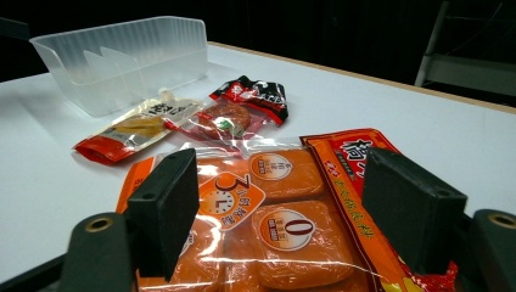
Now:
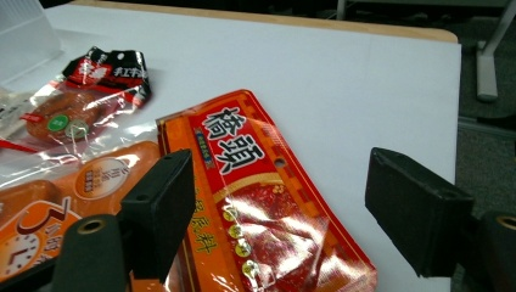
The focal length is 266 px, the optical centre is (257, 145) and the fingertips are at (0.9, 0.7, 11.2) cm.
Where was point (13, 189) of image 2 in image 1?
[203, 160]
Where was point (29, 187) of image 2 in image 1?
[217, 161]
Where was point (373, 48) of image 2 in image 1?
[487, 118]
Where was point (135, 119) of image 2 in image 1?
[277, 134]
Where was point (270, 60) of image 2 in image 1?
[388, 111]
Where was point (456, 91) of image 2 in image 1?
out of view
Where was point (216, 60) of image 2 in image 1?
[337, 103]
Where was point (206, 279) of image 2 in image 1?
[372, 254]
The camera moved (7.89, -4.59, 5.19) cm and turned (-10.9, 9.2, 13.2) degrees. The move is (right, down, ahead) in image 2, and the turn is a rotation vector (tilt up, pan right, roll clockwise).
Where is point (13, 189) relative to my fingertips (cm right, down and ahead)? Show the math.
In image 1: (203, 160)
Lens distortion: small
Without the rotation = (203, 160) rotated by (10.9, -9.2, -13.2) degrees = (156, 127)
Disparity in x = 156 − 13 = 143 px
Pixels from centre = 156 − 257 = -101 px
Depth = (focal length × move right − pixels from centre × move ahead) / disparity = (266 × 7.89 − (-101) × 5.19) / 143 = (2098.74 − (-524.19)) / 143 = 2622.93 / 143 = 18.3 cm
Right of the camera ≈ -17.0 cm
Down from the camera ≈ 3.0 cm
From the fingertips = (right, down, depth) − fingertips = (-17.0, 3.0, 18.3) − (0.9, 0.7, 11.2) = (-17.9, 2.3, 7.1) cm
Is that point where the fingertips would close? no
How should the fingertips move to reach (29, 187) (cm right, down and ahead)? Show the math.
In image 1: (217, 161)
Lens distortion: small
Without the rotation = (217, 161) rotated by (10.9, -9.2, -13.2) degrees = (171, 124)
Disparity in x = 171 − 29 = 142 px
Pixels from centre = 171 − 257 = -86 px
Depth = (focal length × move right − pixels from centre × move ahead) / disparity = (266 × 7.89 − (-86) × 5.19) / 142 = (2098.74 − (-446.34)) / 142 = 2545.08 / 142 = 17.9 cm
Right of the camera ≈ -15.5 cm
Down from the camera ≈ 2.9 cm
From the fingertips = (right, down, depth) − fingertips = (-15.5, 2.9, 17.9) − (0.9, 0.7, 11.2) = (-16.4, 2.2, 6.7) cm
Is that point where the fingertips would close? no
